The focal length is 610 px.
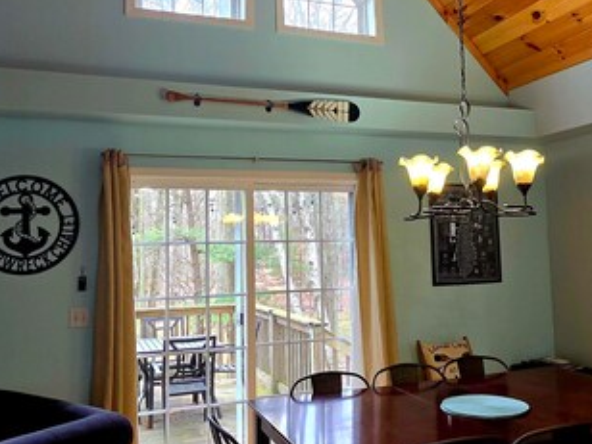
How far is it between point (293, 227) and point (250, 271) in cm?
49

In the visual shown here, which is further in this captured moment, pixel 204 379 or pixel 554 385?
pixel 204 379

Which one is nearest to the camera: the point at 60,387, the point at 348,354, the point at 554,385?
the point at 554,385

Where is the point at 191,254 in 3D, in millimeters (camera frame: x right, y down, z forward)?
(-745, 231, 4414)

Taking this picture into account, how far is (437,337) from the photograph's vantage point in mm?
4964

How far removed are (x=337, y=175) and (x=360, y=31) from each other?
125cm

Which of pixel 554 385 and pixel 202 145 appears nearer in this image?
pixel 554 385

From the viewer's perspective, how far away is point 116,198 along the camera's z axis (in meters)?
4.04

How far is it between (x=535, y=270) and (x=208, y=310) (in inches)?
116

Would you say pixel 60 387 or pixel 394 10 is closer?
pixel 60 387

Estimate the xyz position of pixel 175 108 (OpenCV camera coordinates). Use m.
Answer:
(-0.80, -0.76, 4.09)

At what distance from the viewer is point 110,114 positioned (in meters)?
4.01

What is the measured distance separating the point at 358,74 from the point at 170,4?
1.52 m

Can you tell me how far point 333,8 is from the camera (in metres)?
4.94

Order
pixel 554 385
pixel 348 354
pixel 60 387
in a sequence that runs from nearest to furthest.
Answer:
pixel 554 385 < pixel 60 387 < pixel 348 354

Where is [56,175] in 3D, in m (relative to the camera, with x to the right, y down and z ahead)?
(-1.57, -0.31, 4.09)

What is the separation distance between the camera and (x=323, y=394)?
334 cm

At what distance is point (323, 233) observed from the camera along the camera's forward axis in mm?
4802

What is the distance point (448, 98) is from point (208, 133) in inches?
81.5

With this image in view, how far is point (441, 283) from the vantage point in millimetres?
5011

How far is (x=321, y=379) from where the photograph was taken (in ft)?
11.3

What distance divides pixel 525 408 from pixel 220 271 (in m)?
2.41

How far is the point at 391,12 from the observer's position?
16.2 ft
